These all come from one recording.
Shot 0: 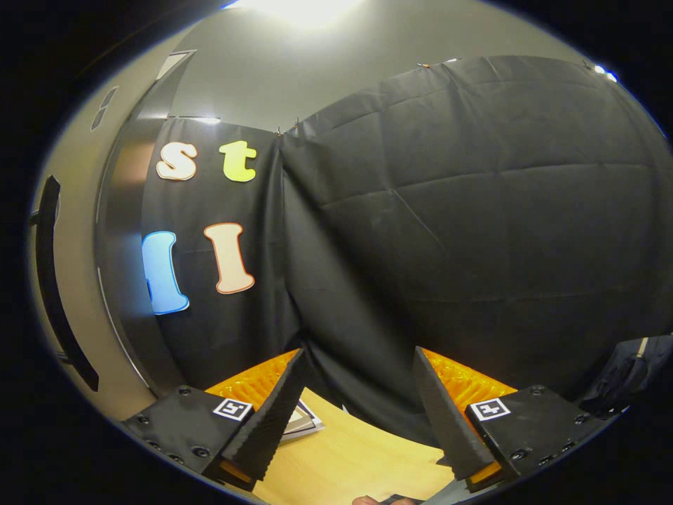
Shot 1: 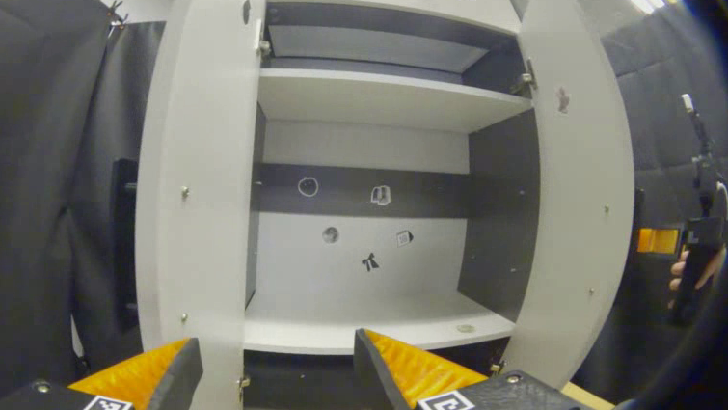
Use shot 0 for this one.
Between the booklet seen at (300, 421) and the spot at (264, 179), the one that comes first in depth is the booklet seen at (300, 421).
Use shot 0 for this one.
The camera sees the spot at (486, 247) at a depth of 46 centimeters.
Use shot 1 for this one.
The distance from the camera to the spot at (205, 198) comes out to 21 centimeters.
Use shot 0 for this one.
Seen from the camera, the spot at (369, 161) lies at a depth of 69 centimeters.
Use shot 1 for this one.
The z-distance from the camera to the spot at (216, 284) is 25 centimeters.
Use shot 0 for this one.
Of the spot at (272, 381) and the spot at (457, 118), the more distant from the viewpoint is the spot at (457, 118).
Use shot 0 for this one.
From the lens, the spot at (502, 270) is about 43 centimeters away.
